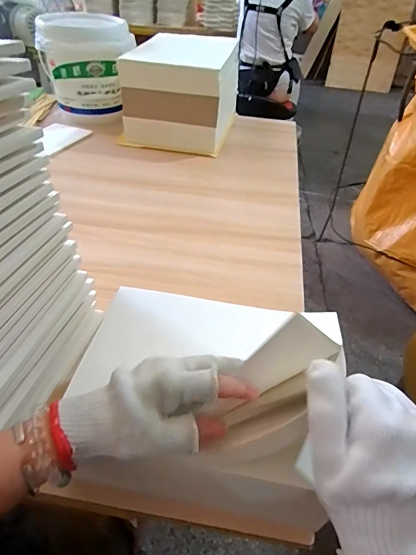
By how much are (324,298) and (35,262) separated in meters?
1.561

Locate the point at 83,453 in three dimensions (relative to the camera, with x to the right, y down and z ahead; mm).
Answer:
(-92, 130, 276)

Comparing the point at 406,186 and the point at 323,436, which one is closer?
the point at 323,436

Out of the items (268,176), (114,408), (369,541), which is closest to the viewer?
(369,541)

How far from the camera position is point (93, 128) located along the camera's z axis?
3.659 feet

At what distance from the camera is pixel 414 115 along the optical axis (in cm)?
155.4

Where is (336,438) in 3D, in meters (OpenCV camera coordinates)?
(0.083, 0.104, 0.240)

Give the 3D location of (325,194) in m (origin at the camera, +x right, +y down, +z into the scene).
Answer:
(0.833, -0.584, 2.636)

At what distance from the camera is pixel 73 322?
0.502 m

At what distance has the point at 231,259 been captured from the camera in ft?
2.338

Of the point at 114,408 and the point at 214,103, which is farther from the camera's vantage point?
the point at 214,103

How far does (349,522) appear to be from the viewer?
229 mm

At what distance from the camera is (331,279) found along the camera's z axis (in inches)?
73.87

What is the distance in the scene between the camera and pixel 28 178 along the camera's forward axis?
372 millimetres

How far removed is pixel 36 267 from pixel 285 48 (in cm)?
214.5

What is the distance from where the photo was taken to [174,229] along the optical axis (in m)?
0.793

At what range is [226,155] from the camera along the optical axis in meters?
1.037

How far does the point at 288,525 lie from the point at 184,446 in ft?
0.570

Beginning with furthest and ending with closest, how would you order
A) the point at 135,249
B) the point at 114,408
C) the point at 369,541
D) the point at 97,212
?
the point at 97,212 > the point at 135,249 > the point at 114,408 > the point at 369,541

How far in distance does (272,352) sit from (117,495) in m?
0.243

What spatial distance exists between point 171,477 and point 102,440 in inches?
6.19

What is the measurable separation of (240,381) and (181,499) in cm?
18.8

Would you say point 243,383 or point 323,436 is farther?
point 243,383
